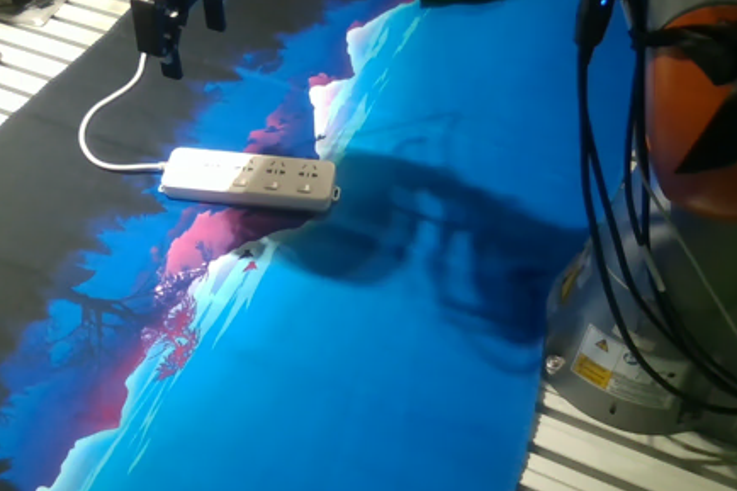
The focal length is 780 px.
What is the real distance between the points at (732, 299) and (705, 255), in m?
0.042
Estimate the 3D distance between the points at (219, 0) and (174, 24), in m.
0.091
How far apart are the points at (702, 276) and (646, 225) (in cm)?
6.0
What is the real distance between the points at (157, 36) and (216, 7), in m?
0.121
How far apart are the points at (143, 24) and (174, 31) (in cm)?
3.6
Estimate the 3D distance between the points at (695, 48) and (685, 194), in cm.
9.7
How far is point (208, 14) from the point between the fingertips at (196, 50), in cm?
4.6
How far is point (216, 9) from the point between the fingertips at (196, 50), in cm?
5.0
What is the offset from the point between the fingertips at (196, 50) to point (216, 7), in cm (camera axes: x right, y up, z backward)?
2.2, 4.6, -0.2
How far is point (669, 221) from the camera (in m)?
0.545
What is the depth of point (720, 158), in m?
0.488
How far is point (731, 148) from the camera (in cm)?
48.2
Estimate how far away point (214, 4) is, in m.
0.835
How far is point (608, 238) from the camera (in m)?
0.693
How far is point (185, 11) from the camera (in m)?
0.761
